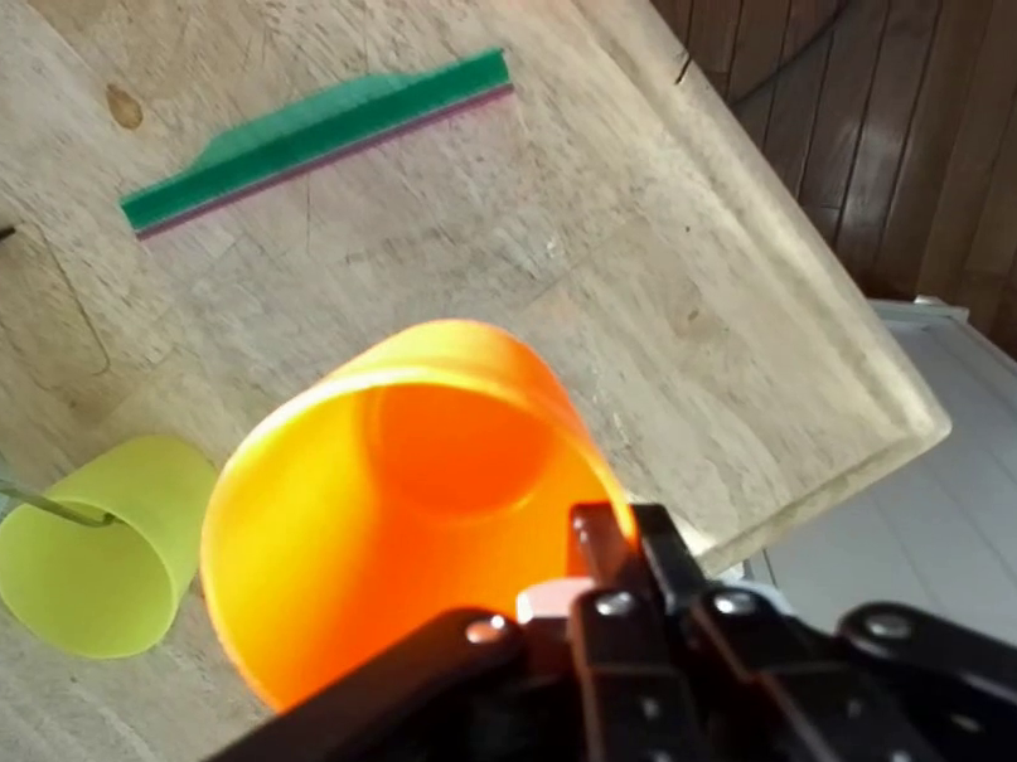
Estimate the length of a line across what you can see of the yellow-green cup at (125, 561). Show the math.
True size: about 7.3 cm
Opposite edges: (70, 474), (169, 630)
Size in pixels = sqrt((169 - 70)^2 + (630 - 474)^2) = 185 px
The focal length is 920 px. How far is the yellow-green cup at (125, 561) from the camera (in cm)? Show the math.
Distance from the camera = focal length * true size / size in pixels = 920 * 7.3 / 185 = 36.3 cm
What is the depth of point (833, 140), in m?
1.196
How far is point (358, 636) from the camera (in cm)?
20.2
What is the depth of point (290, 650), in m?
0.186
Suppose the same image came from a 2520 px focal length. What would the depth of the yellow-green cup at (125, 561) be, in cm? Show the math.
Distance from the camera = focal length * true size / size in pixels = 2520 * 7.3 / 185 = 99.4 cm
